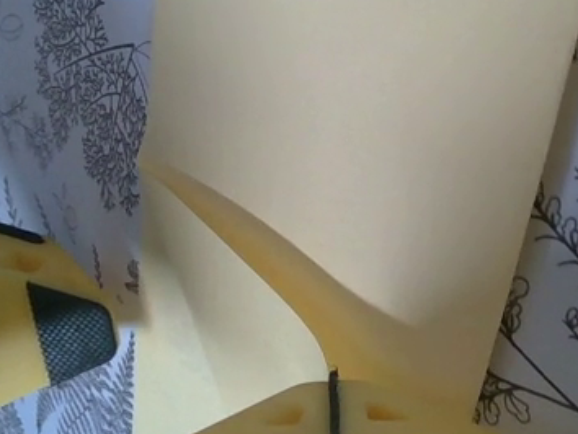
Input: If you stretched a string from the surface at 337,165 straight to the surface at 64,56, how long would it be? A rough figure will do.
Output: 0.11 meters.
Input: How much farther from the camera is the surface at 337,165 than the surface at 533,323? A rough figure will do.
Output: 0.02 meters.
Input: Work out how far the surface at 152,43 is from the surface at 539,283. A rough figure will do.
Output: 0.10 meters.
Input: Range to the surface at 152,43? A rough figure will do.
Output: 0.14 meters.
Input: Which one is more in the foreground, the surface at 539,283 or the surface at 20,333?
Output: The surface at 539,283.
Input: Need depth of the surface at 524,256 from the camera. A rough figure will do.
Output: 0.08 meters.
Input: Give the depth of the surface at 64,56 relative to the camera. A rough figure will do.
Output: 0.18 meters.
